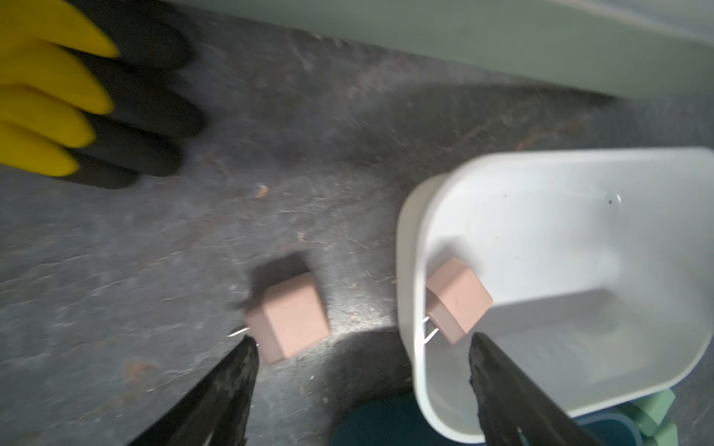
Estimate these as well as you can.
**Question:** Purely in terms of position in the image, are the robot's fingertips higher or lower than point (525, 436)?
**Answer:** higher

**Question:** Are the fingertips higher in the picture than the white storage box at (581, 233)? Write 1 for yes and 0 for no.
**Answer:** 0

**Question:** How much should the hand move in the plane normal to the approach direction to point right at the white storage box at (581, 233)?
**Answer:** 0.202 metres to the right, 0.026 metres down

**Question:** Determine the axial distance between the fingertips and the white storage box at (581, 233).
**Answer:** about 0.133 metres

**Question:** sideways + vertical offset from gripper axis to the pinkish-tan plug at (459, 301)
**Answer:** 0.072 metres to the right, 0.043 metres down

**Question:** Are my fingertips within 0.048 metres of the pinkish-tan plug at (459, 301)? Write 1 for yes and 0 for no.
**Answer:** 0

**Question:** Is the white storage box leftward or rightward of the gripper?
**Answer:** right

